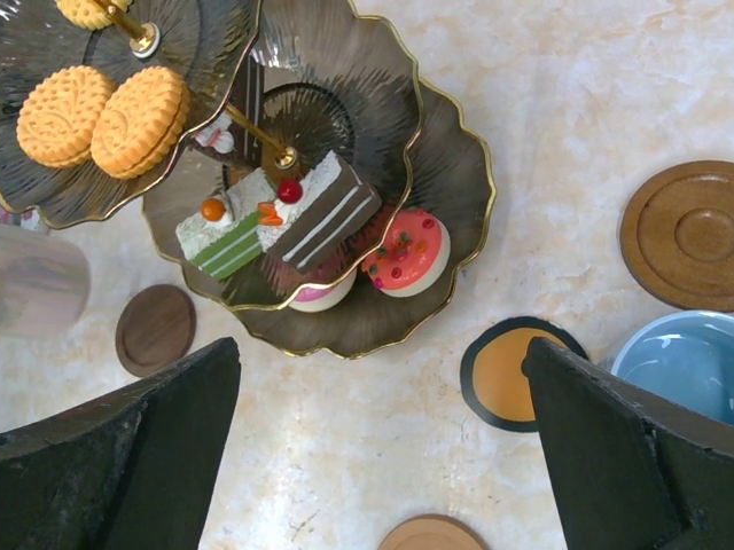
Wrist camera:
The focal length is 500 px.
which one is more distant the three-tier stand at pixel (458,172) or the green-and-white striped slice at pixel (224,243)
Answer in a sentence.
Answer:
Checking the three-tier stand at pixel (458,172) against the green-and-white striped slice at pixel (224,243), the farther from the camera turns out to be the three-tier stand.
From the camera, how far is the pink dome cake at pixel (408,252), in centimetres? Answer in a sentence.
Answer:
The camera is separated from the pink dome cake at pixel (408,252) by 36.0 cm.
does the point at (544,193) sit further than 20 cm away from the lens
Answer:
Yes
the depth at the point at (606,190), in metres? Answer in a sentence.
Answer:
Along the camera's viewing axis, the point at (606,190) is 0.366 m out.
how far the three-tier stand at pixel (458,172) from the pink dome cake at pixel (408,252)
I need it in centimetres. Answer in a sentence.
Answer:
Between the three-tier stand at pixel (458,172) and the pink dome cake at pixel (408,252), the distance is 7.9 cm.
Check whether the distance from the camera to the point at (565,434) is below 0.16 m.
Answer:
Yes
